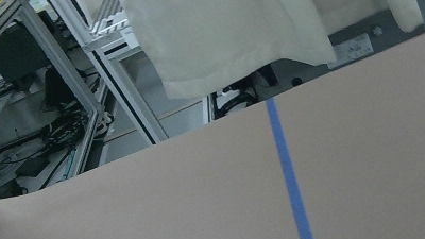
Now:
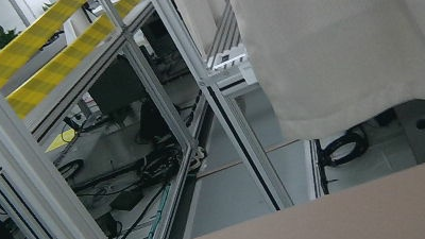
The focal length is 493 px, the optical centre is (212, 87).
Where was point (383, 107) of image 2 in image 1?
[254, 67]
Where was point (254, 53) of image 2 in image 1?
[134, 18]
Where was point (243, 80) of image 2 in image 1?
[126, 44]
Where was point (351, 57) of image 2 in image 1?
[221, 21]
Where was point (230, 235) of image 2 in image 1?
[86, 177]
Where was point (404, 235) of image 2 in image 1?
[213, 164]
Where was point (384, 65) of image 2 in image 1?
[251, 27]
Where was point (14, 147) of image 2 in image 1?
out of view
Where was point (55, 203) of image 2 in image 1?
out of view
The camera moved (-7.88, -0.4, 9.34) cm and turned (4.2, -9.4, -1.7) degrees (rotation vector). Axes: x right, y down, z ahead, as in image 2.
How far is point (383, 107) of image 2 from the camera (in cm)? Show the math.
In image 1: (254, 67)
Lens distortion: small
With the camera's turn undone = (254, 67) rotated by (-4.2, 9.4, 1.7) degrees = (337, 106)
Shift in x = 337 - 383 = -46 px
Pixels from centre = 337 - 212 = 125 px
Depth = (focal length × move right - pixels from centre × move ahead) / shift = (493 × (-7.88) - 125 × 9.34) / (-46) = (-3884.84 - 1167.5) / (-46) = -5052.34 / (-46) = 109.8 cm
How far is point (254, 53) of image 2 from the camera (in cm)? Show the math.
In image 1: (134, 18)
Lens distortion: small
With the camera's turn undone = (134, 18) rotated by (-4.2, 9.4, 1.7) degrees = (217, 54)
Shift in x = 217 - 254 = -37 px
Pixels from centre = 217 - 212 = 5 px
Depth = (focal length × move right - pixels from centre × move ahead) / shift = (493 × (-7.88) - 5 × 9.34) / (-37) = (-3884.84 - 46.7) / (-37) = -3931.54 / (-37) = 106.3 cm
